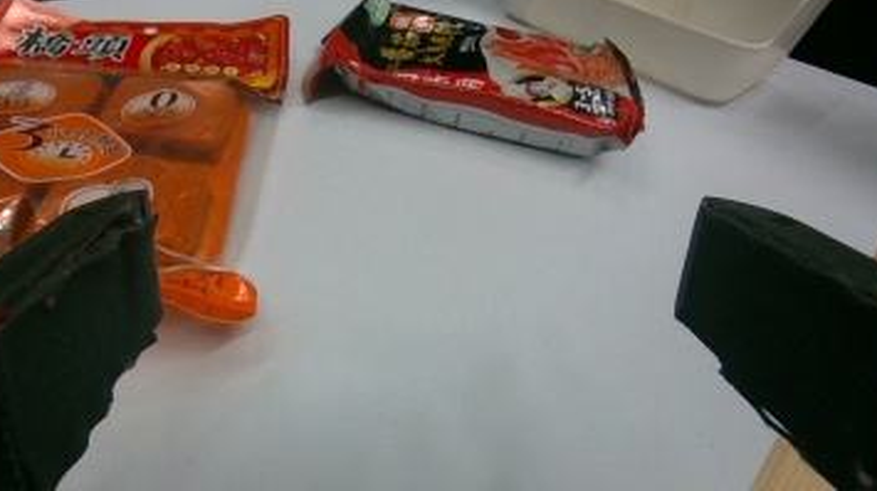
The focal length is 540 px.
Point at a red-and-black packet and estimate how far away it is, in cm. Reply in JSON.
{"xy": [487, 72], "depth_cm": 33.6}
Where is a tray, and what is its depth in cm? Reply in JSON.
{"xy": [695, 48], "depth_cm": 39.5}
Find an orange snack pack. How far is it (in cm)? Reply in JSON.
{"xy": [55, 159], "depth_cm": 22.6}
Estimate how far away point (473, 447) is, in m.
0.173
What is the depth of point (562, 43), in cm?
37.8
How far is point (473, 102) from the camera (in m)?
0.316
